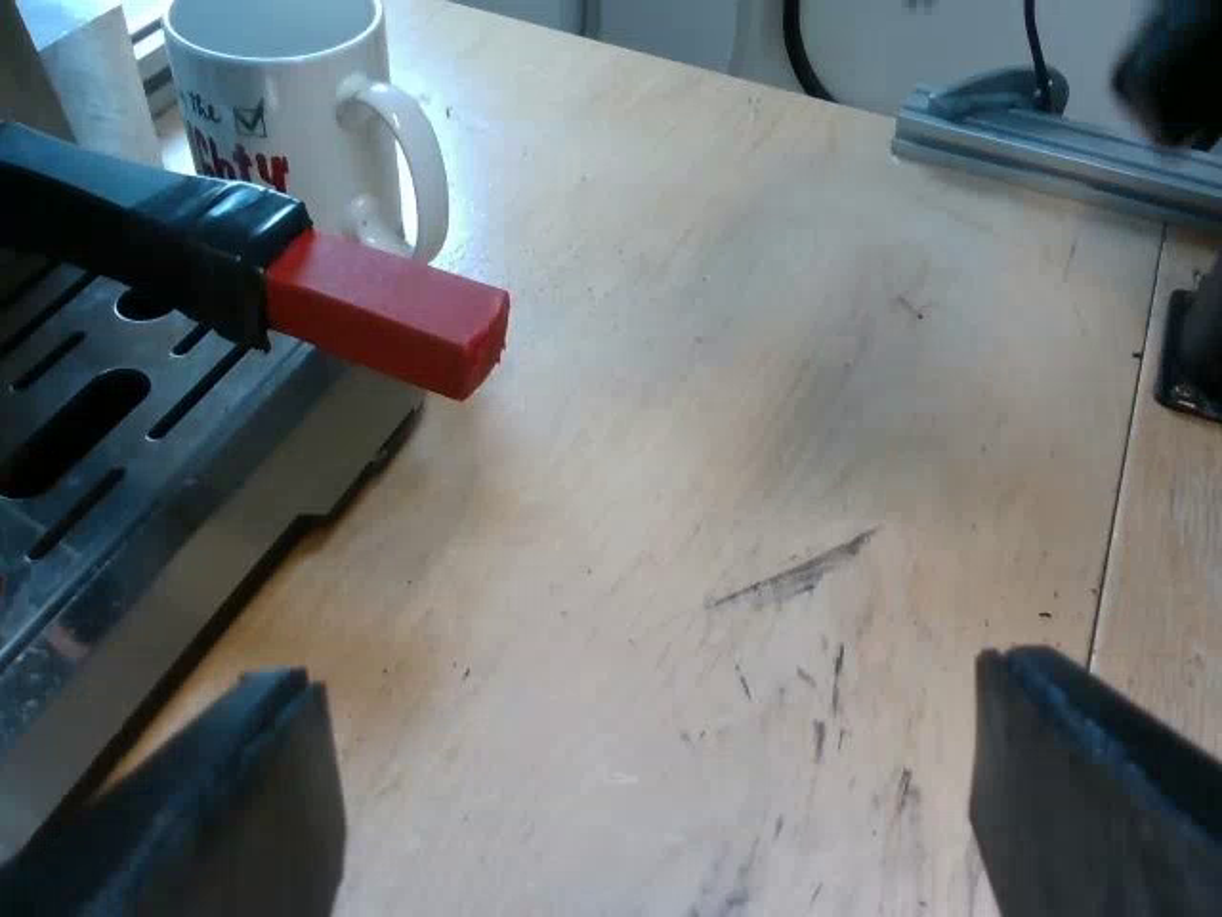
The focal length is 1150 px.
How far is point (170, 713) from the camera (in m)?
0.337
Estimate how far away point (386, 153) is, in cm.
46.7
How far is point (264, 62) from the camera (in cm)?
41.1
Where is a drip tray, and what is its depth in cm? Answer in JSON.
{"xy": [172, 453], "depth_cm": 32.9}
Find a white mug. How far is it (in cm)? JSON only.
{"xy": [287, 96], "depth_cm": 42.1}
